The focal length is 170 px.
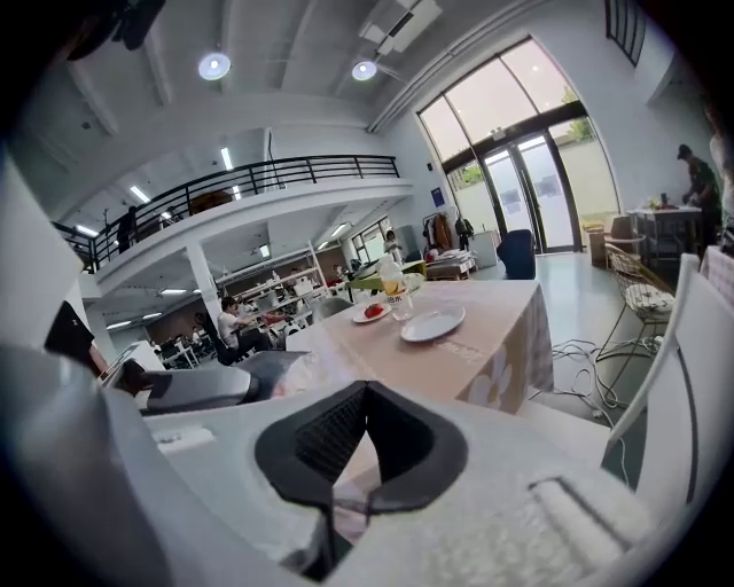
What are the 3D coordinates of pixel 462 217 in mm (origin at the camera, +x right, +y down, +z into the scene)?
(2343, -1918, 3788)

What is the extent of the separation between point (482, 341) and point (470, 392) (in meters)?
0.11

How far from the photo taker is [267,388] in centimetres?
9.3

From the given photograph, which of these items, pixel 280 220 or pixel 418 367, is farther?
pixel 280 220

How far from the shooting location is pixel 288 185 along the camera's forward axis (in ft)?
10.18

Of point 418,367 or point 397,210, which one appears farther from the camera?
point 397,210

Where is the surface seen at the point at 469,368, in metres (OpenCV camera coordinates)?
(0.159, 0.117, 0.238)

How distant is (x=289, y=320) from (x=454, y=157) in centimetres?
501.0

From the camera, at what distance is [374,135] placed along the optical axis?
13.131ft

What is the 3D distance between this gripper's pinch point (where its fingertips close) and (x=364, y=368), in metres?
0.26

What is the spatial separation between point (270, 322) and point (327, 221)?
3.08 metres

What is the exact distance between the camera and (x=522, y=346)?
29.9cm

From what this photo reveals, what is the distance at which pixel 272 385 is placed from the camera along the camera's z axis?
9.4cm

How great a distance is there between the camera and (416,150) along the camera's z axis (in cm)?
361.5

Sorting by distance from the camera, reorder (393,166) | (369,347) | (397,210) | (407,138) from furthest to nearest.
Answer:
1. (397,210)
2. (393,166)
3. (407,138)
4. (369,347)

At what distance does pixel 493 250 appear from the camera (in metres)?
3.11

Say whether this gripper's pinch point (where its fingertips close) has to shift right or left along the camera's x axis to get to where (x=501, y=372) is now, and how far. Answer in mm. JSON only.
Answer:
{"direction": "right", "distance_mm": 249}

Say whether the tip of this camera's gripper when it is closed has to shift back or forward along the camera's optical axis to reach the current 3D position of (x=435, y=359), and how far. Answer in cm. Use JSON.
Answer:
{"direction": "forward", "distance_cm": 18.7}

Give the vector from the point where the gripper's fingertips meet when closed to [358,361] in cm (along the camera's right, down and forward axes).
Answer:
(-1.5, 9.7, 26.5)

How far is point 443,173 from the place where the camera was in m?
3.54

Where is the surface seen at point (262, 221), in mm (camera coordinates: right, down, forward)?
(-2012, -1377, 2846)

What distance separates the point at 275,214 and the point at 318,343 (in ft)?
10.61

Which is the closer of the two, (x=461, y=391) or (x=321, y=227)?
(x=461, y=391)

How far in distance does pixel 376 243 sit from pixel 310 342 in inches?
202.66

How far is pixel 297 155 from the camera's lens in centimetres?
311.9

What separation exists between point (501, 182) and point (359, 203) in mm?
3333

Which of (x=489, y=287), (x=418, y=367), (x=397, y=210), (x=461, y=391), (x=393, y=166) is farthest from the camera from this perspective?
(x=397, y=210)
